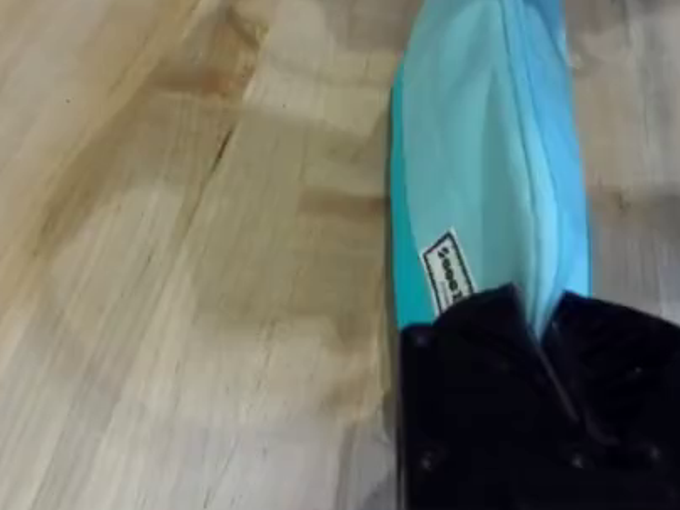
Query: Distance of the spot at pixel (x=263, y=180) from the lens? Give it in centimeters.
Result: 31 cm
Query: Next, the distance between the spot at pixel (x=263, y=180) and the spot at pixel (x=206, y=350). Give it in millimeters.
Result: 92 mm
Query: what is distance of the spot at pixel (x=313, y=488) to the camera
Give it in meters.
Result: 0.23 m
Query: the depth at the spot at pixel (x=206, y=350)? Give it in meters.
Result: 0.26 m
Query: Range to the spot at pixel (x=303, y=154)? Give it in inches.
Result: 13 in
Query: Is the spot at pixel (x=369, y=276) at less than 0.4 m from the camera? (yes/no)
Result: yes
